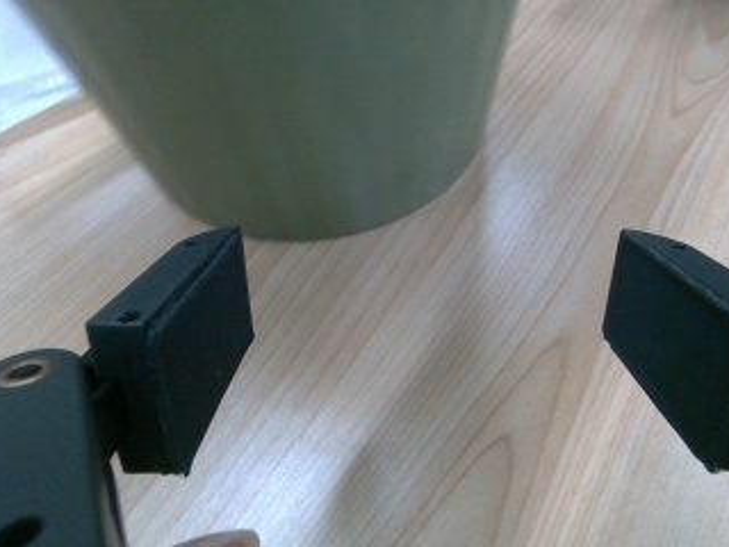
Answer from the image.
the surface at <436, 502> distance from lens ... 0.143 m
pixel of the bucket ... <295, 112>
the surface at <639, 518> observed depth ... 0.135 m
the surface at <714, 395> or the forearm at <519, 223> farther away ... not in frame
